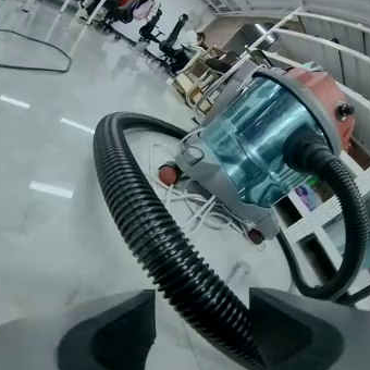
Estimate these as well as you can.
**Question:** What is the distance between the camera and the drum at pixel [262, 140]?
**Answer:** 30.8 cm

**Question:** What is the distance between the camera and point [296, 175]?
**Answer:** 31.8 cm

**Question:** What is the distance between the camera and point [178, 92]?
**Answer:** 182.2 cm

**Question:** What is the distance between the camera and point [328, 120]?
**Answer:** 23.8 cm

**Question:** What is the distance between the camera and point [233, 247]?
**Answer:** 37.1 cm

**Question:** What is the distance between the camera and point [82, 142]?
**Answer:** 29.5 cm

